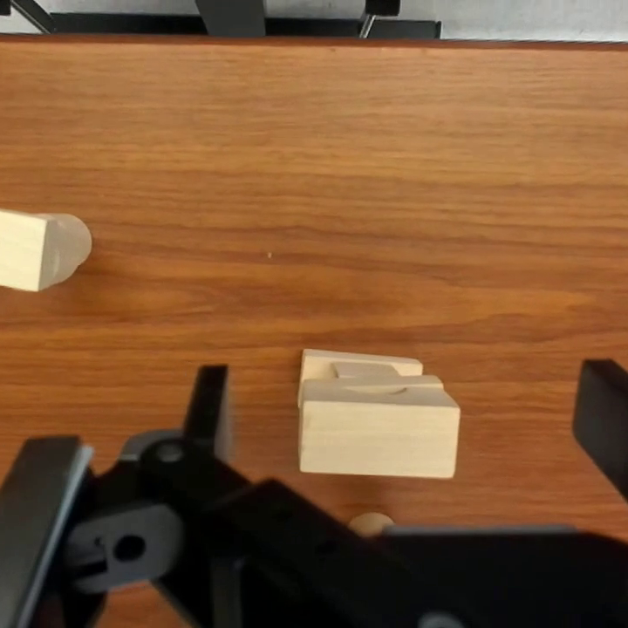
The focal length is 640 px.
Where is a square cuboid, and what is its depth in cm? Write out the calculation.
Pixel: (5, 248)
Endpoints: (24, 291), (31, 213)
Apparent size = sqrt((31 - 24)^2 + (291 - 213)^2) = 78 px
Real size: about 3.2 cm
Distance = focal length * real size / apparent size = 640 * 3.2 / 78 = 26.3 cm
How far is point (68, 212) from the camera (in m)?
0.33
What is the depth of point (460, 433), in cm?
35.3
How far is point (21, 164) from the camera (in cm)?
33.0
